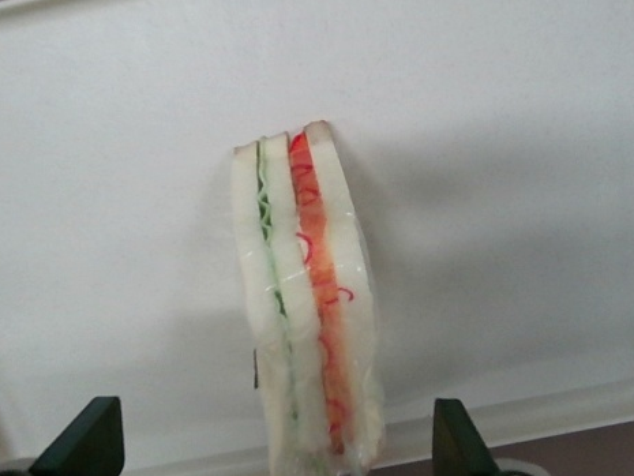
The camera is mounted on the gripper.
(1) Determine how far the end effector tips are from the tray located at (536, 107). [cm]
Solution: The gap is 17.7 cm.
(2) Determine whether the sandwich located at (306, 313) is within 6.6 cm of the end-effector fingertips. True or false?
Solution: True
